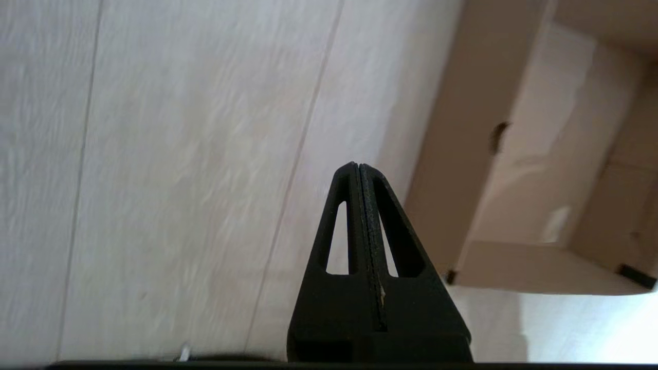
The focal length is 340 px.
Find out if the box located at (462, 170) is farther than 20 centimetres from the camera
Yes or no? Yes
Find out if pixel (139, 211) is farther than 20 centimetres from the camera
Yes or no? Yes
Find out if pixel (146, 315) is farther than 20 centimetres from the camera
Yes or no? Yes
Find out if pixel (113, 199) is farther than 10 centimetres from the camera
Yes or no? Yes
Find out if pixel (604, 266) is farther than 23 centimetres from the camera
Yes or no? Yes
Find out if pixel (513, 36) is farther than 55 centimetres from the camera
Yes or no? No
